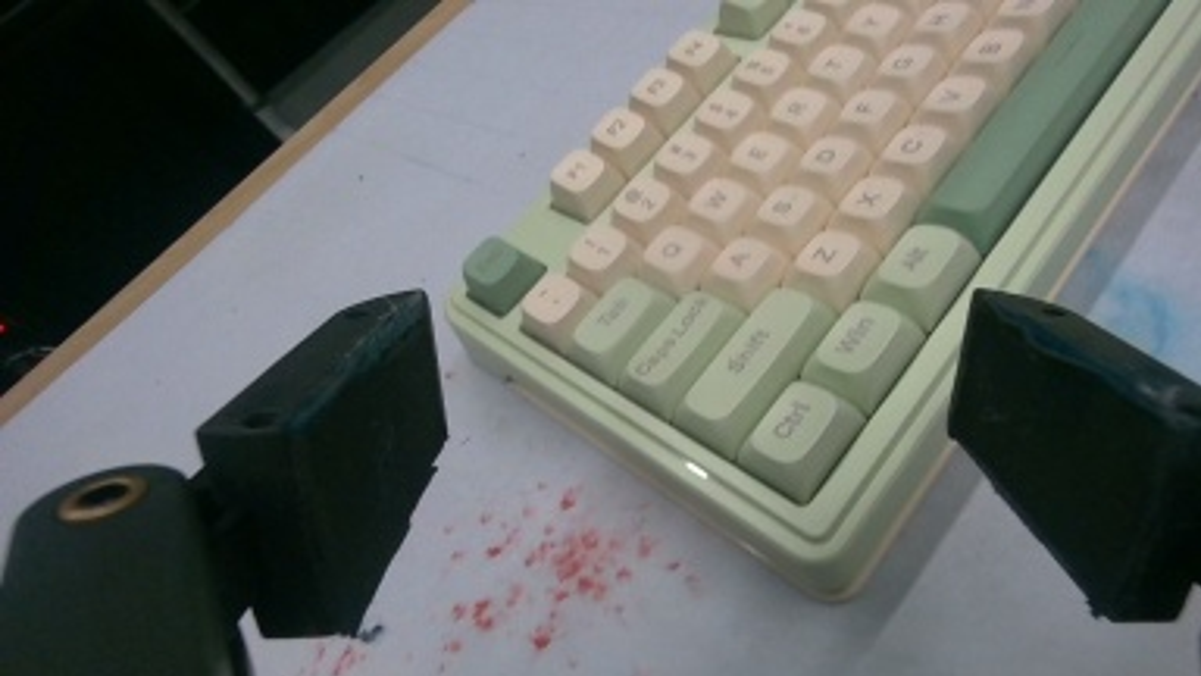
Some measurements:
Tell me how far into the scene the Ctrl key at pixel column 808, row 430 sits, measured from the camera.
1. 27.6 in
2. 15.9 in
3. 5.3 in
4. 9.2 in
3

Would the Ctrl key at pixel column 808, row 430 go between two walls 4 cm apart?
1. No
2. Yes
2

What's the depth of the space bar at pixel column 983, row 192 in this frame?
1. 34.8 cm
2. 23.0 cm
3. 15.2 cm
3

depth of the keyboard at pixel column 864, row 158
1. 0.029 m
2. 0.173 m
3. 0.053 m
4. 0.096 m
2

